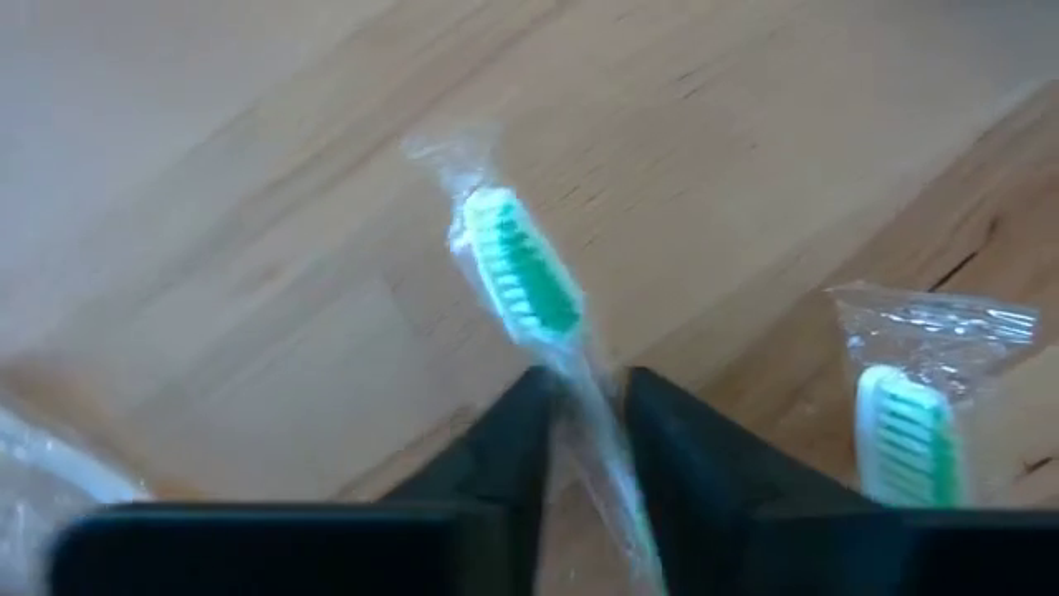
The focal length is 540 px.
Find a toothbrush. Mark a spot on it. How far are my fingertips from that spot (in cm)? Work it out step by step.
Where the fingertips would meet: pixel (582, 396), depth ≈ 11.0 cm
Toothbrush: pixel (910, 447), depth ≈ 8.2 cm
Ahead = object depth − fingertip depth = 8.2 − 11.0 = -2.8 cm
Right of the fingertips ≈ 4.8 cm
Down from the fingertips ≈ 0.3 cm
Straight-line distance = √(ahead² + right² + down²) = √((-2.8)² + 4.8² + 0.3²) = 5.6 cm
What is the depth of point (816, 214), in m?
0.083
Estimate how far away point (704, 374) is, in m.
0.087
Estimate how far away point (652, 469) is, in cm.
8.0
